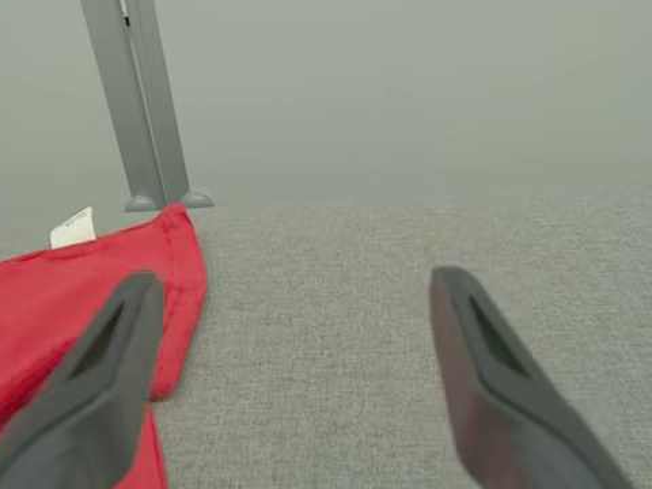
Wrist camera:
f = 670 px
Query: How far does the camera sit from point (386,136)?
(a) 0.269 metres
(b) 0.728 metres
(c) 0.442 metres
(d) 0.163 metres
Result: (b)
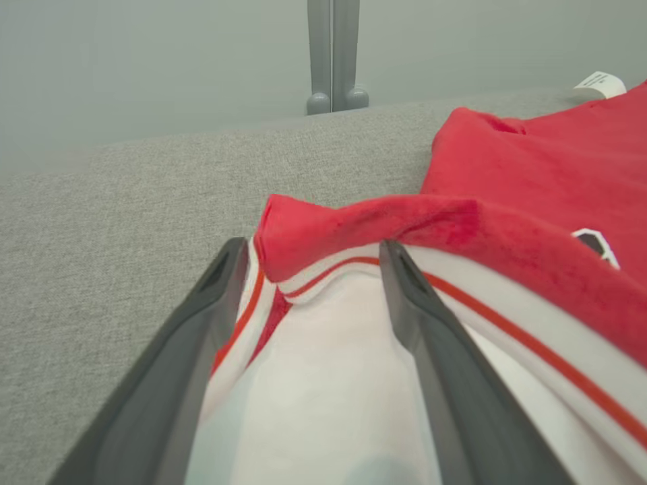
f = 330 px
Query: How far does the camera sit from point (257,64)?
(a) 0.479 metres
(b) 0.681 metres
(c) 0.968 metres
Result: (a)
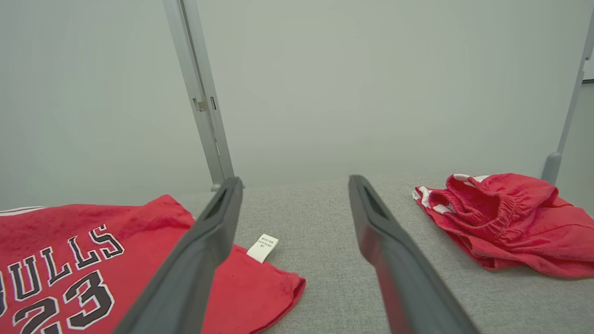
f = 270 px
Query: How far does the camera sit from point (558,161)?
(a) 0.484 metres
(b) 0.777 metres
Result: (b)
